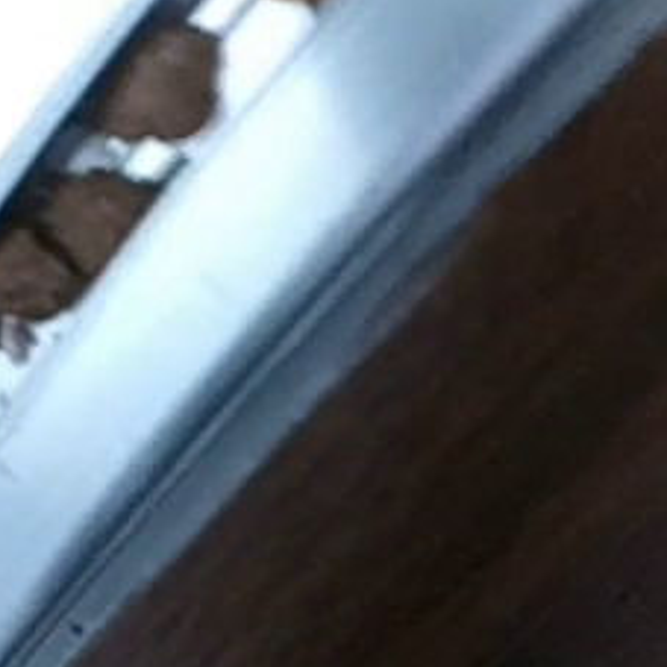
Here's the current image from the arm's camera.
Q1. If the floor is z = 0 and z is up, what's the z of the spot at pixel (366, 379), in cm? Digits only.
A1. 0.0

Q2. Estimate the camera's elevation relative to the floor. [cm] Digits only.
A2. 5.9

